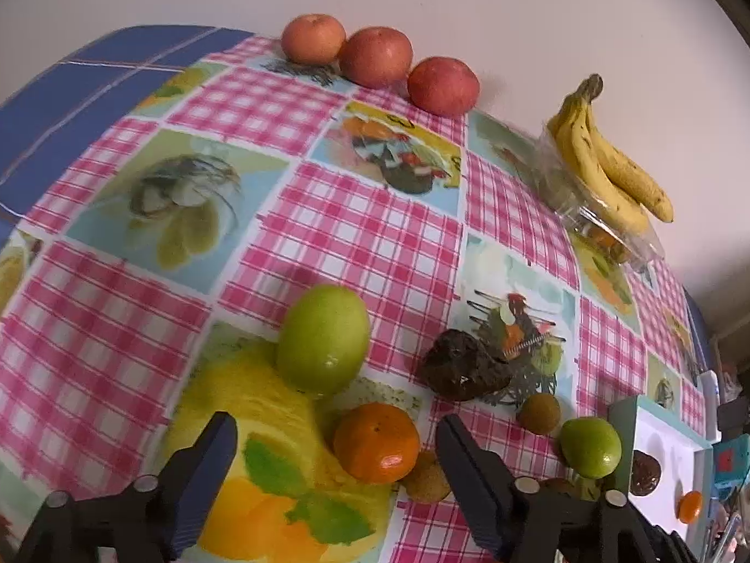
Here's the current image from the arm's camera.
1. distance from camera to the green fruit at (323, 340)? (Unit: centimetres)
About 13.3 cm from the camera.
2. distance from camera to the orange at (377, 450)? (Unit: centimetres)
About 12.8 cm from the camera.
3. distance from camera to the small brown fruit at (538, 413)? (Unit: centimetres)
About 16.3 cm from the camera.
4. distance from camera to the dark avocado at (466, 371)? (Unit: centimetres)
About 14.6 cm from the camera.
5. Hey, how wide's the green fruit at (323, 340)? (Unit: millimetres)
Around 38 mm, I'd say.
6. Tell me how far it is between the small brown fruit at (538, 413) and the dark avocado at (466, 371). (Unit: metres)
The distance is about 0.066 m.
